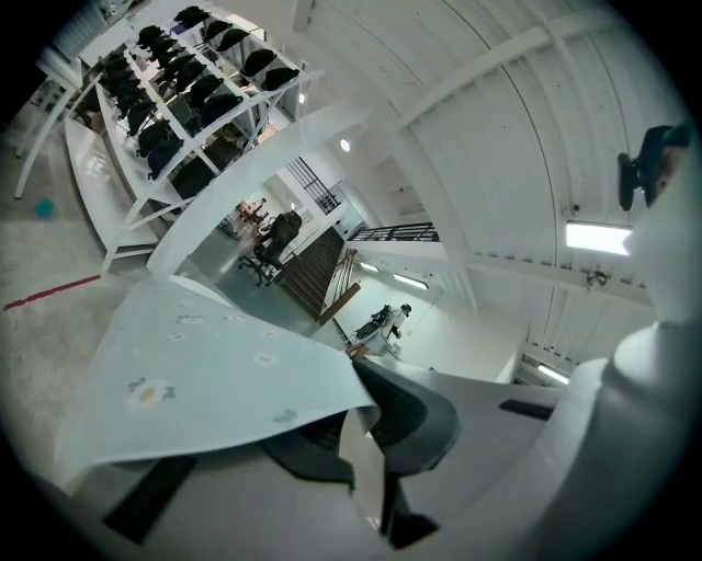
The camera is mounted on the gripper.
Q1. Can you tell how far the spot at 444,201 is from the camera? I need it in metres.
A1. The estimated depth of the spot at 444,201 from the camera is 1.85 meters.

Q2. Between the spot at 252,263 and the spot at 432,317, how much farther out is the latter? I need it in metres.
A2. Measured from the camera, the spot at 432,317 sits behind the spot at 252,263 by 0.99 meters.

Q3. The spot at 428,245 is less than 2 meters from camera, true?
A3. No

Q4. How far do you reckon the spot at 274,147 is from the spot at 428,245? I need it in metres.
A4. In the real scene, the spot at 274,147 and the spot at 428,245 are separated by 2.90 meters, point to point.

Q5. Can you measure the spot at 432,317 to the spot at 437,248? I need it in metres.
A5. The 3D distance between the spot at 432,317 and the spot at 437,248 comes to 1.54 meters.

